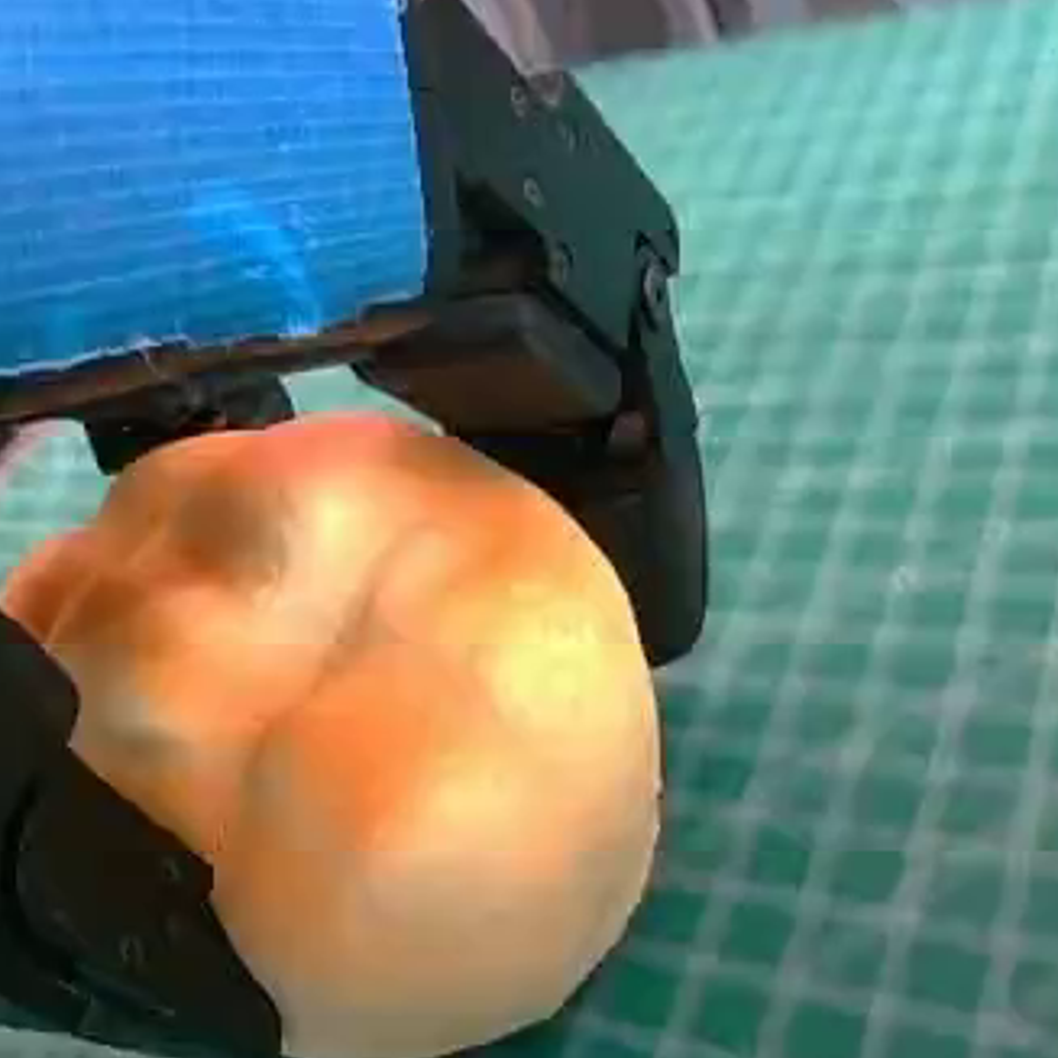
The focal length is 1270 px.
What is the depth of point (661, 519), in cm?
13.1
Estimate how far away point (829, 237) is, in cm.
22.3
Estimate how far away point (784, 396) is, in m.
0.20
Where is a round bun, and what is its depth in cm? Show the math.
Location: (354, 655)
Opposite edges: (191, 439), (574, 989)
Span in pixels = sqrt((574 - 191)**2 + (989 - 439)**2) = 670 px
Actual span ~ 6.4 cm
Depth = focal length * actual span / span in pixels = 1270 * 6.4 / 670 = 12.1 cm
